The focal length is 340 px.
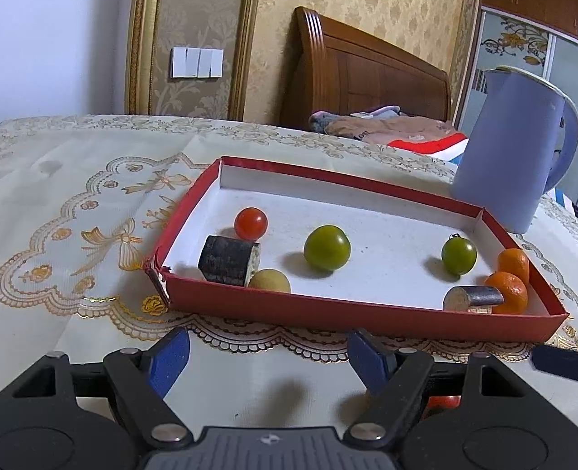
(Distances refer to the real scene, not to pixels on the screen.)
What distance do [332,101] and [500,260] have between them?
1122 mm

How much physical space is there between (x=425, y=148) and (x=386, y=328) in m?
1.25

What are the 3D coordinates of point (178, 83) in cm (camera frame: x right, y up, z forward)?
(-30.7, 43.4, 86.0)

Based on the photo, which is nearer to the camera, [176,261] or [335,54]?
[176,261]

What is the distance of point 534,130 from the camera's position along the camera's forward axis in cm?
36.6

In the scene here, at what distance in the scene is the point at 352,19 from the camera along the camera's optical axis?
4.329 feet

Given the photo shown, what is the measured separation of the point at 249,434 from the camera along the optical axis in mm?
58

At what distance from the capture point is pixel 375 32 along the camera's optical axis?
4.855 feet

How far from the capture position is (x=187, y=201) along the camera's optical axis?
0.25 metres

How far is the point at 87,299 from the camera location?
0.18 m

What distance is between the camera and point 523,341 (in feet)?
0.71

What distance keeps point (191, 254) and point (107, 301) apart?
74mm

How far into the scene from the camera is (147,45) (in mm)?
719

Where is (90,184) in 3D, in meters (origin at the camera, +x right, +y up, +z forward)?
(-0.211, 0.056, 0.316)

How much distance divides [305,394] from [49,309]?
0.16 meters

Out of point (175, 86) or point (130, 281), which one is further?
point (175, 86)

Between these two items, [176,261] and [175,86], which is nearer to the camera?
[176,261]

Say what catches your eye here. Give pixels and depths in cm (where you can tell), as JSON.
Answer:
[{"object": "bed headboard", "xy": [362, 73], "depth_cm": 138.1}, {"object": "red tomato", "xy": [250, 223], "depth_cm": 26.3}, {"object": "cream lace-patterned cloth", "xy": [45, 245]}, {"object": "lilac kettle", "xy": [507, 149], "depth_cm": 39.5}, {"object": "yellow fruit", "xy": [270, 280]}, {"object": "red tray", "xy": [362, 319]}]
